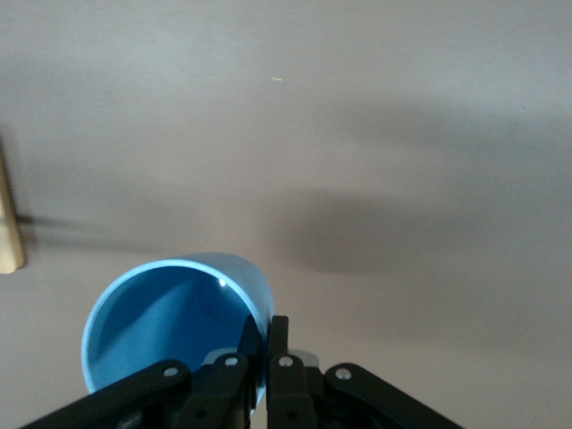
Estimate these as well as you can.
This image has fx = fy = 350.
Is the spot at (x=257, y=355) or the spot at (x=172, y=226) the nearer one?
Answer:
The spot at (x=257, y=355), it seems.
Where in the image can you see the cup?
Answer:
(x=170, y=322)
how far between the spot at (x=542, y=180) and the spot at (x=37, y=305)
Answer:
That's roughly 57.1cm.
